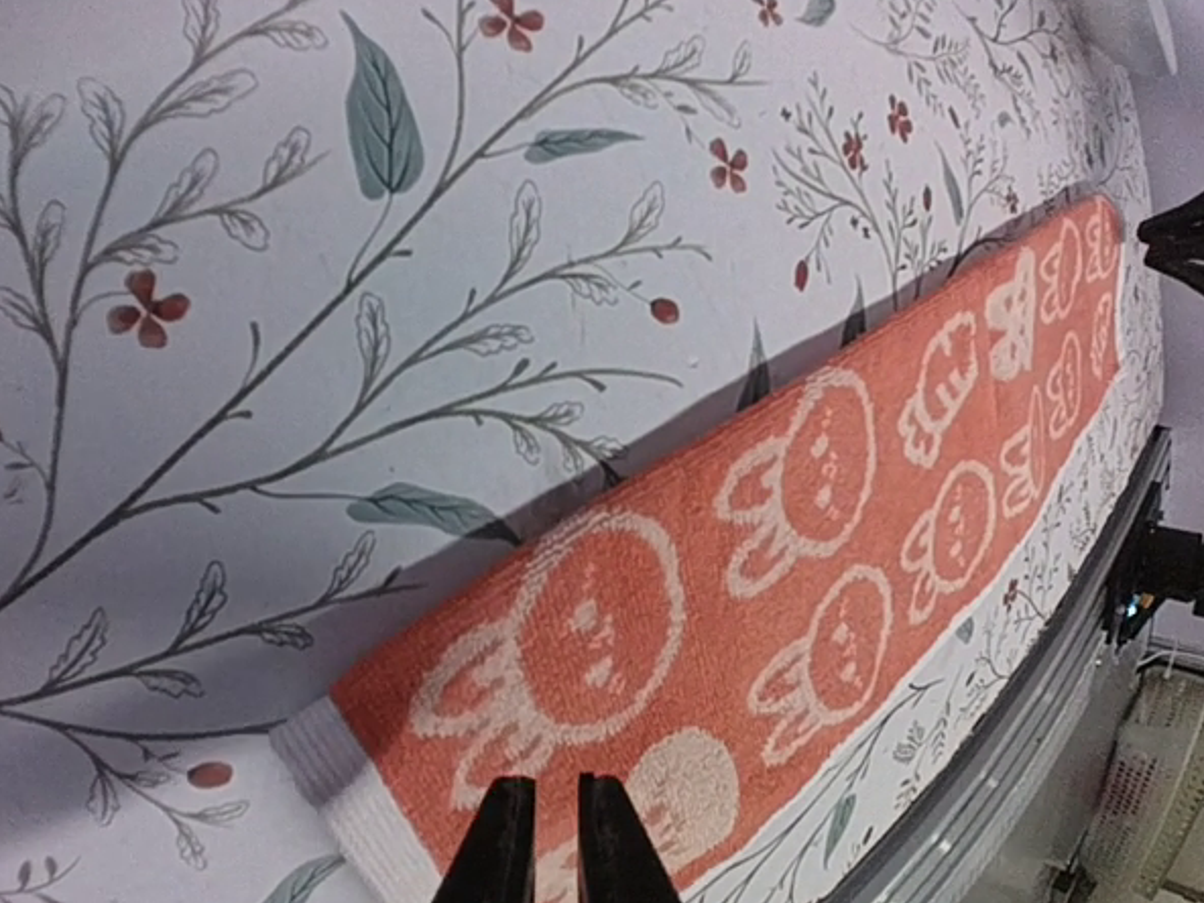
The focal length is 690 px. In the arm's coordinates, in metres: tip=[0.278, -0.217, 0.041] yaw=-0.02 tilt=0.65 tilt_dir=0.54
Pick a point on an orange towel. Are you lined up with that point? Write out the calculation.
Orange towel: at (698, 635)
Spot straight below the gripper: (458, 712)
Error right in the image ≈ 0.061 m
Error up in the image ≈ 0.002 m
Image right, in the arm's axes = (cos(yaw), sin(yaw)) = (cos(-0.02), sin(-0.02)) = (1.000, -0.020)
Image up, in the arm's axes = (-sin(yaw), cos(yaw)) = (0.020, 1.000)
Move = error right × image right + error up × image up = 0.061 × (1.000, -0.020) + 0.002 × (0.020, 1.000) = (0.061, 0.001) m
Goal = tip + move = (0.278, -0.217) + (0.061, 0.001) = (0.339, -0.216) m
Distance to move = √(0.061² + 0.001²) = 0.061 m
Lined up (within 0.02 m)? 0.061 ≥ 0.02, so no
